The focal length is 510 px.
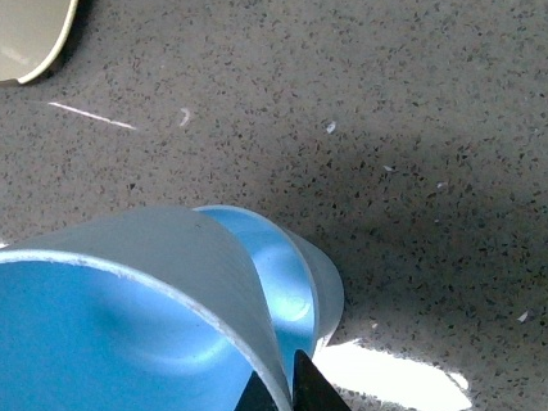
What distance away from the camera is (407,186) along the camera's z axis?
240 mm

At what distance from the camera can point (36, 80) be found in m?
0.329

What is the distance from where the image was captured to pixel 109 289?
0.523 feet

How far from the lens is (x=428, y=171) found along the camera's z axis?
9.37 inches

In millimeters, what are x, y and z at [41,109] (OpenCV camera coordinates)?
(-151, -62, 325)

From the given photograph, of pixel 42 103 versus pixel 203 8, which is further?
pixel 42 103

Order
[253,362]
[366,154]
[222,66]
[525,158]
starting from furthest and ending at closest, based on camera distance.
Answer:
1. [222,66]
2. [366,154]
3. [525,158]
4. [253,362]

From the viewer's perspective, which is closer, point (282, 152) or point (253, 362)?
point (253, 362)

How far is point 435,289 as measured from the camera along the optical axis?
23.2 cm

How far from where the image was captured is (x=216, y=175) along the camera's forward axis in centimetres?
27.6

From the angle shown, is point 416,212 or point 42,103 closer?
point 416,212

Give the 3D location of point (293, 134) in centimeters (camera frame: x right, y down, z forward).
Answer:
(0.9, -3.5, 26.3)

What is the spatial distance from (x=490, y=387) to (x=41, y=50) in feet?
0.973

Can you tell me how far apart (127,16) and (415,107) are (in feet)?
0.583

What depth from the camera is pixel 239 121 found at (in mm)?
274

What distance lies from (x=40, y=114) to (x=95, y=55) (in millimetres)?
55

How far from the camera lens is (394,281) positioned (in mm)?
238

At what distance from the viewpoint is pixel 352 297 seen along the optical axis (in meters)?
0.244

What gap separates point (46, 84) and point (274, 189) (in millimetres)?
175

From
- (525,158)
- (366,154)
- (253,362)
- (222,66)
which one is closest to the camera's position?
(253,362)

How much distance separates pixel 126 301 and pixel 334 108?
0.475ft

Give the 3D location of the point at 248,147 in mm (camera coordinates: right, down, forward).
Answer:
(-14, -30, 271)

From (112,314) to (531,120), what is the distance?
0.611ft
